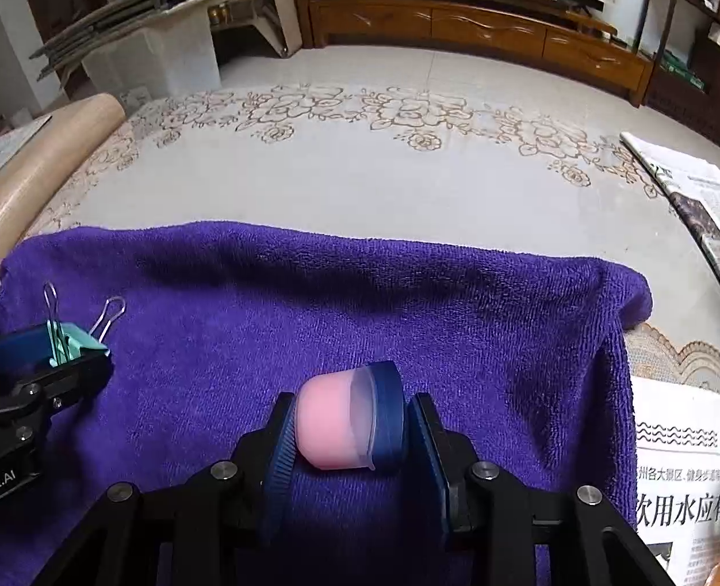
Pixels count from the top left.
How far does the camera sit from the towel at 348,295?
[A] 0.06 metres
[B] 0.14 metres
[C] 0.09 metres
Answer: B
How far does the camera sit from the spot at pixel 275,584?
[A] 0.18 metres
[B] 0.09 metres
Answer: B
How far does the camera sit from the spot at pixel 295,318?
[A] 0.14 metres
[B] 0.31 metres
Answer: A
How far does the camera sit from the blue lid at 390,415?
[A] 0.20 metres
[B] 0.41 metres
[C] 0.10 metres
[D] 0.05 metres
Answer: C
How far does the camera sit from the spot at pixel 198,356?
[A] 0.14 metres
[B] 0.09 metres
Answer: A
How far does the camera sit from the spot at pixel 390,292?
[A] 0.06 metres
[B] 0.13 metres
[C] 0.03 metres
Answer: B
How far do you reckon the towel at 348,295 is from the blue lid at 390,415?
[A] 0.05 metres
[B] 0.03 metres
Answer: A
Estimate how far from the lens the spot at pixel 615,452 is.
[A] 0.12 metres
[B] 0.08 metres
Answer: B
